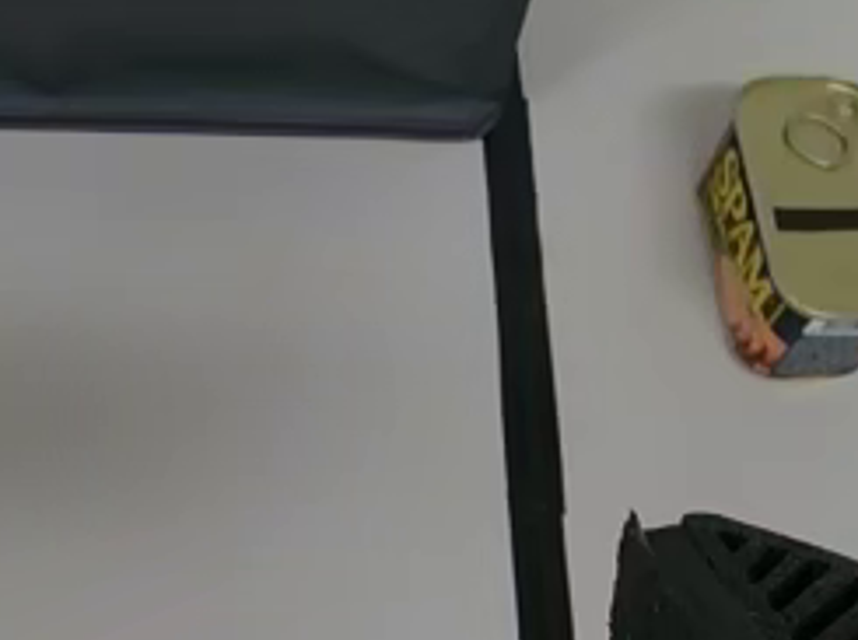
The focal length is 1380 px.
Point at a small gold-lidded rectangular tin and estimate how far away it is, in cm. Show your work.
Pixel: (810, 208)
Edges: (791, 78), (840, 371)
Apparent span = sqrt((840 - 791)^2 + (371 - 78)^2) = 297 px
Real span ≈ 10.6 cm
Depth = focal length * real span / apparent span = 1380 * 10.6 / 297 = 49.3 cm
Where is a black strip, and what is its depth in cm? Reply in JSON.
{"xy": [513, 225], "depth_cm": 51.4}
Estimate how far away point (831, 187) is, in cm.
47.0
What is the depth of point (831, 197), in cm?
46.8
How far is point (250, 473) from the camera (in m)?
0.471
